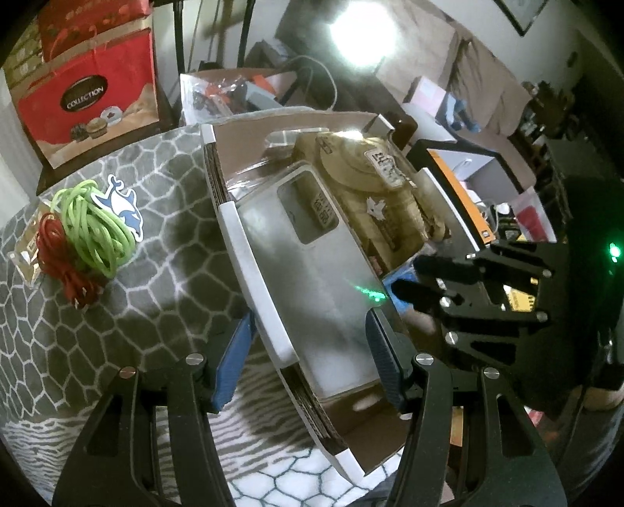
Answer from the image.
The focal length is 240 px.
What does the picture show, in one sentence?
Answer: Black gripper jaws reach over a patterned tabletop toward an open cardboard box holding a phone case and other items, with green and red cords beside it and a cluttered room behind.
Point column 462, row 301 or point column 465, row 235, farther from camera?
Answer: point column 465, row 235
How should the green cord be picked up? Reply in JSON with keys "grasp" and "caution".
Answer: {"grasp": "pinch the whole coiled bundle gently around its middle", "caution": "avoid pulling a single loop, and watch for the red cord beside it"}
